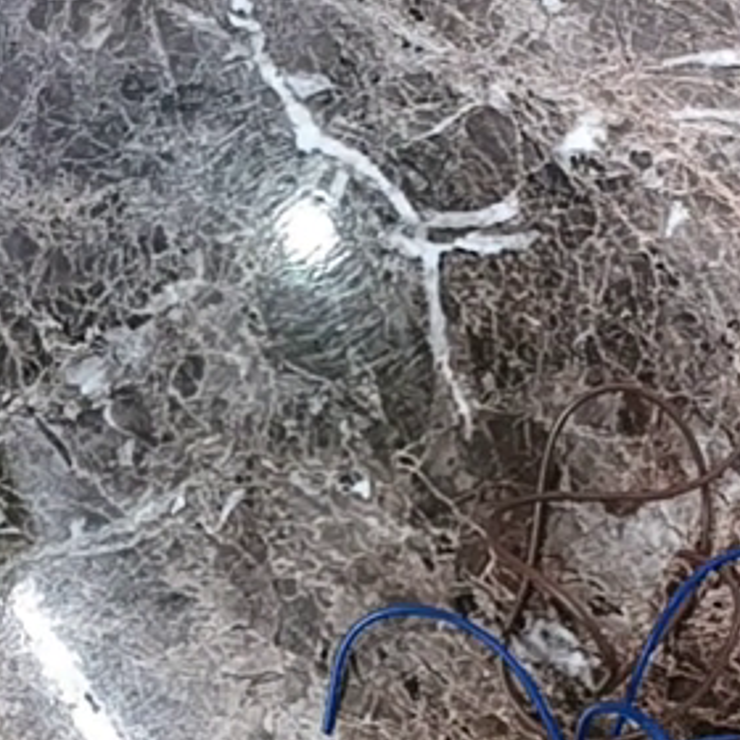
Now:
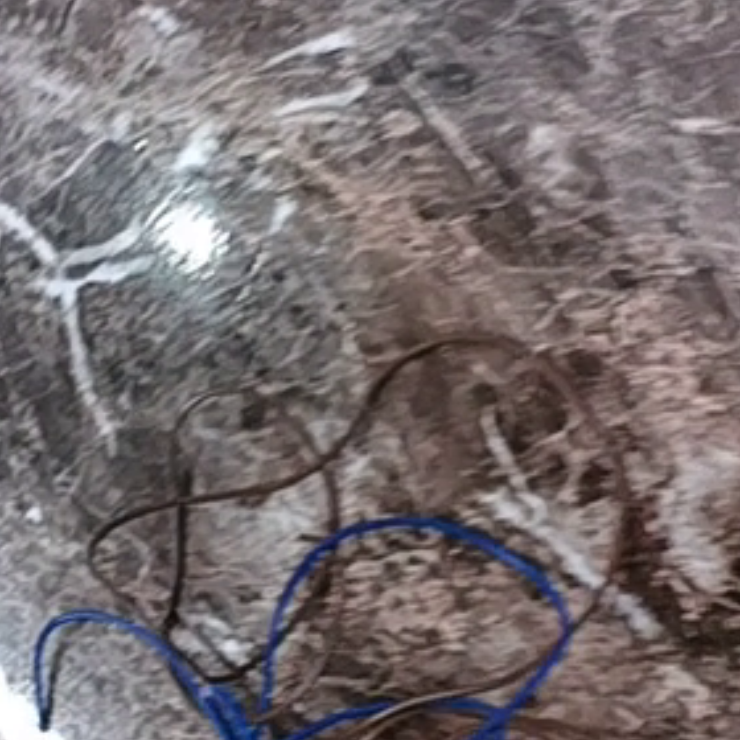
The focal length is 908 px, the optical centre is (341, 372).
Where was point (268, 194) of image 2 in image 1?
[662, 195]
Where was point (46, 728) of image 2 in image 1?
[334, 726]
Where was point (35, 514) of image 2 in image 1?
[364, 488]
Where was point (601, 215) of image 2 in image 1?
out of view
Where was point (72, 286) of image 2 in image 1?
[435, 249]
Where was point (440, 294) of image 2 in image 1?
out of view
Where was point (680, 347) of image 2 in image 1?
out of view
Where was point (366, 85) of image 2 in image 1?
out of view
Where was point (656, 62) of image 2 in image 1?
out of view
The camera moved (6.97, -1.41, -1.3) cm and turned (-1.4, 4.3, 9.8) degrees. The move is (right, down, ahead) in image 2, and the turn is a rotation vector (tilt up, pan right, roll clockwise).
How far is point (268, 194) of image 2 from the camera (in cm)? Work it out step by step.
Same point in image 1: (662, 195)
Lens distortion: too large to triangulate
Depth by eye ≈ 21.9 cm
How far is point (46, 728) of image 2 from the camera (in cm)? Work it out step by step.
Same point in image 1: (334, 726)
Lens distortion: too large to triangulate
Depth by eye ≈ 20.2 cm
